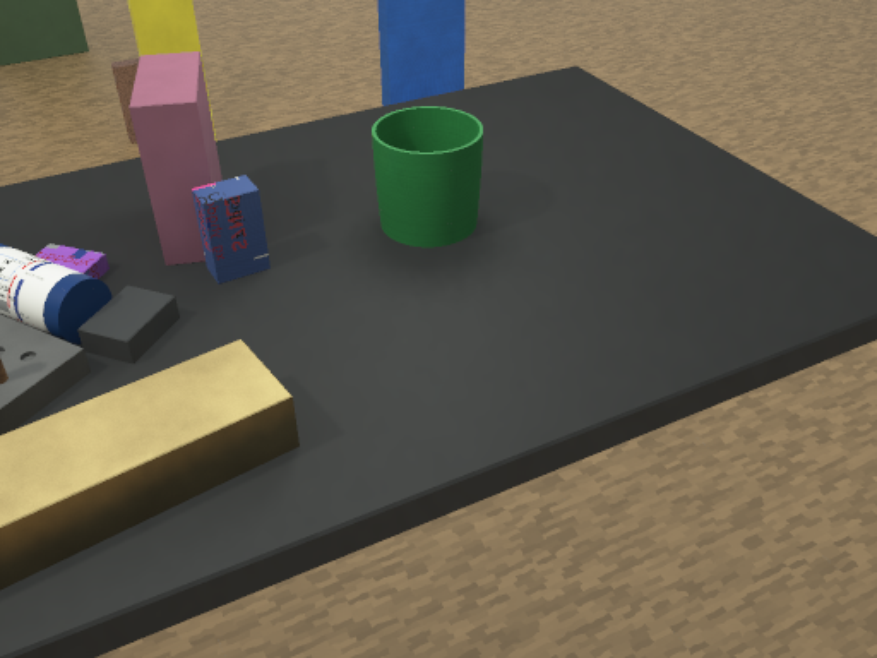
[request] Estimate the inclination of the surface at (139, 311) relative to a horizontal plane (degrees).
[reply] 0
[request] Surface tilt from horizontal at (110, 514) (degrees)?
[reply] 90
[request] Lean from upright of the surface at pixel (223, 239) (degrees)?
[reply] 0
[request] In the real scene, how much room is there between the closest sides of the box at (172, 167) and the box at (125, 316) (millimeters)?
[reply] 61
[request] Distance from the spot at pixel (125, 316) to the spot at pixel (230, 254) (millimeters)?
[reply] 101
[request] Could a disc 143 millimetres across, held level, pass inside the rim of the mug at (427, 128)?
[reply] no
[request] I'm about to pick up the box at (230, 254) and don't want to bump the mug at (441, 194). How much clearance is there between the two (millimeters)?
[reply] 106
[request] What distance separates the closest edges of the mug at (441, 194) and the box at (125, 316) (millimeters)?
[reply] 196
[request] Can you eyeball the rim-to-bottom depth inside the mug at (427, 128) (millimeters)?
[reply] 89
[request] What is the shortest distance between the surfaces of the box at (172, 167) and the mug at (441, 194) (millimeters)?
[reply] 135
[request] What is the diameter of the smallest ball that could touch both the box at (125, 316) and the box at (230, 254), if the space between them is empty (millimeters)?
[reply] 50
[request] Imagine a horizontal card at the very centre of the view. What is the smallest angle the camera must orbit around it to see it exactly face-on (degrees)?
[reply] 53
